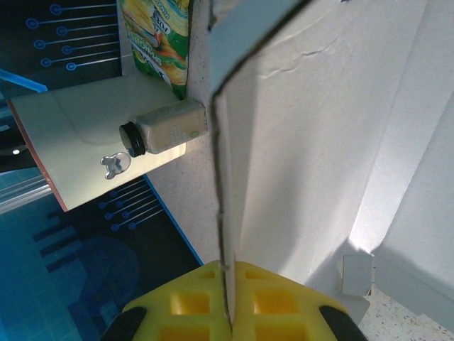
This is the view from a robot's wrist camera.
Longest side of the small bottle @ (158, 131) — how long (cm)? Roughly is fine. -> 11 cm
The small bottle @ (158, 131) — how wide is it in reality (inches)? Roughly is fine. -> 2 in
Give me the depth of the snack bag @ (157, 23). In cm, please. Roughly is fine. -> 31 cm
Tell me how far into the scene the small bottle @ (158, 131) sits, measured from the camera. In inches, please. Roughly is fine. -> 13 in
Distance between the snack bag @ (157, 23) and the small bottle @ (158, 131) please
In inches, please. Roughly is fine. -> 5 in
